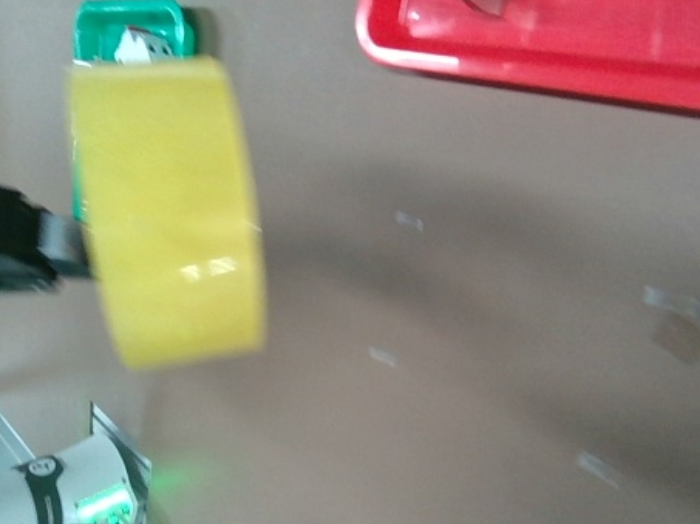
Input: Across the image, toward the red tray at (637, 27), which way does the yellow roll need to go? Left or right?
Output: right
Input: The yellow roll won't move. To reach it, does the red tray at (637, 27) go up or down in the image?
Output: down
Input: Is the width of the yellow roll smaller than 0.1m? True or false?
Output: true
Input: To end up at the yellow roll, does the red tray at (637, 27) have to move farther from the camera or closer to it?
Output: closer
